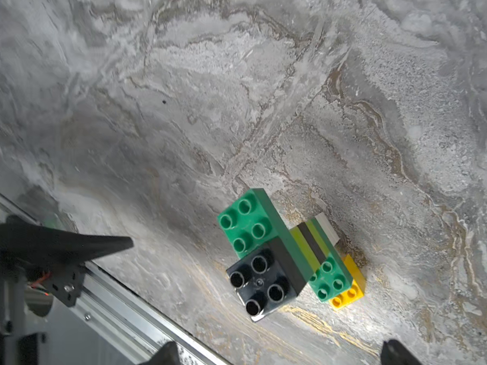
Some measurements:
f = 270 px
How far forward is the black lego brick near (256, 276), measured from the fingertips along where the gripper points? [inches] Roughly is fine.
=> 2
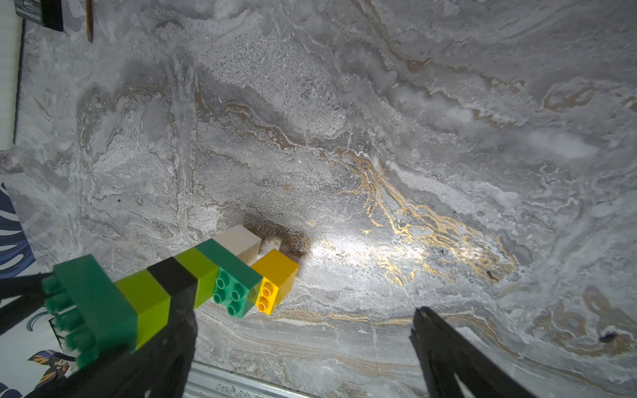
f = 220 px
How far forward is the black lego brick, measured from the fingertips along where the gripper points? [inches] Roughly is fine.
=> 2
